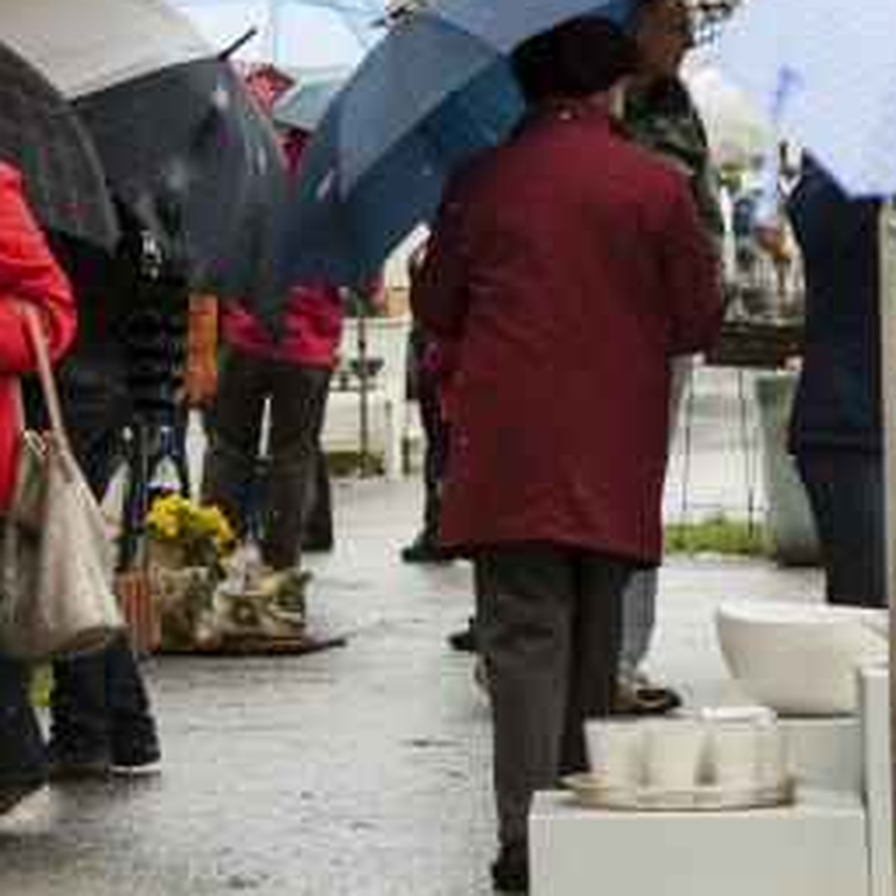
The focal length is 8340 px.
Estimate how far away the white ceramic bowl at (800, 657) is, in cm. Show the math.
Opposite edges: (718, 647), (886, 647)
Real size: about 35.1 cm
Size in pixels = 886 - 718 = 168 px
Distance = focal length * real size / size in pixels = 8340 * 35.1 / 168 = 1742.5 cm
